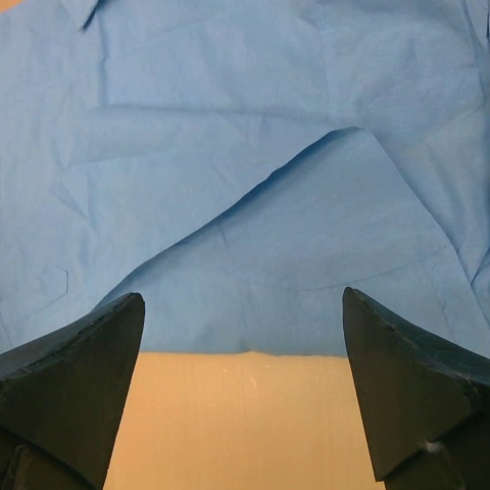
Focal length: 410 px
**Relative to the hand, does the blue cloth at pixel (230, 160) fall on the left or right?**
left

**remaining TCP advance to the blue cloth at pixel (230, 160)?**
16.6 cm

